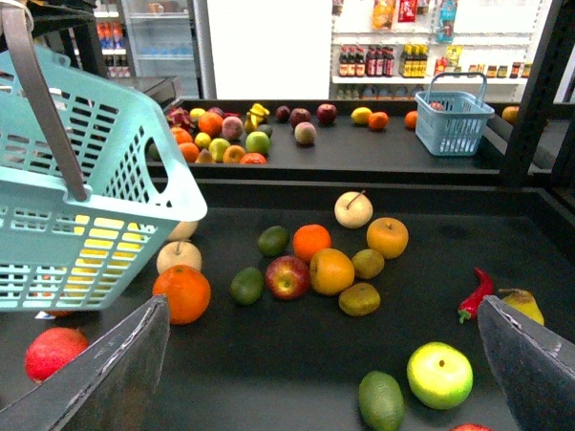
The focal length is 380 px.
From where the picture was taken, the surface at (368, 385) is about 19.3 inches away.
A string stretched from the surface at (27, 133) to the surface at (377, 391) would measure 21.9 inches.
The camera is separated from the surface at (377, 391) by 18.7 inches.
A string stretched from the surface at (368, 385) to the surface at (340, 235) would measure 16.9 inches.
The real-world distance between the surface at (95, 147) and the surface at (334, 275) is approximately 17.3 inches.
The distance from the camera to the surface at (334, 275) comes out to 27.0 inches.
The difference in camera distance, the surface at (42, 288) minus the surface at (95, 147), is -7.0 inches.
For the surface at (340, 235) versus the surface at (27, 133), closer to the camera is the surface at (27, 133).
